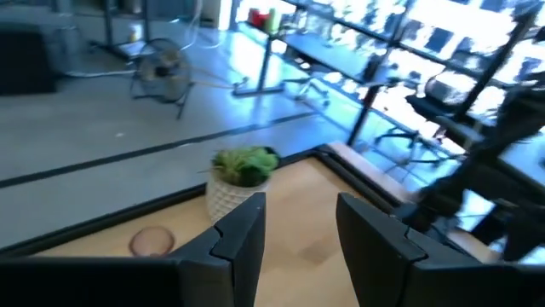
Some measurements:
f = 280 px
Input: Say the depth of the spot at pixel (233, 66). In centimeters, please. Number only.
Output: 393.8
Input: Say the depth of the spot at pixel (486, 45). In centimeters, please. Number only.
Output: 214.7
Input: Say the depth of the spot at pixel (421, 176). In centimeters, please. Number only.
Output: 269.0
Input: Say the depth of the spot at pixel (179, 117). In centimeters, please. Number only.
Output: 258.6
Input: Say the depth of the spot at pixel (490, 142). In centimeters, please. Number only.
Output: 49.8
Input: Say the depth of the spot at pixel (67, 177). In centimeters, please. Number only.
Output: 171.9
